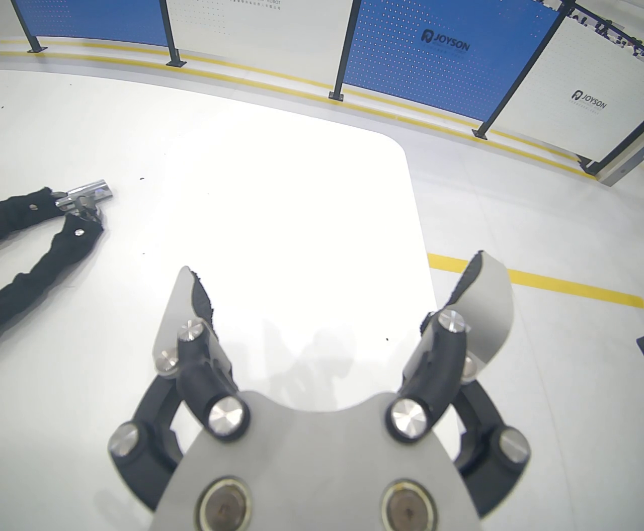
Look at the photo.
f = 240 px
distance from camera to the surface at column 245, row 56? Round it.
205 centimetres.

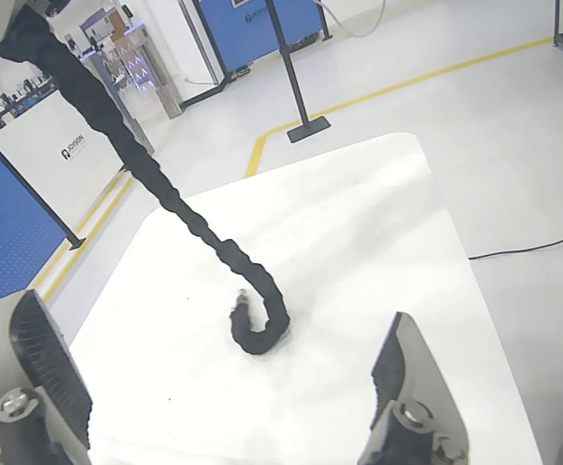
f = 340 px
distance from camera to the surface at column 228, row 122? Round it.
358 centimetres.

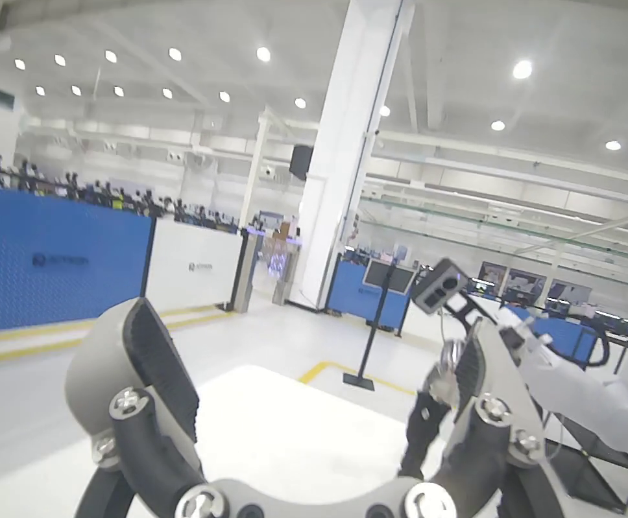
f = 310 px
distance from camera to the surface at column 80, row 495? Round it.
34 centimetres.

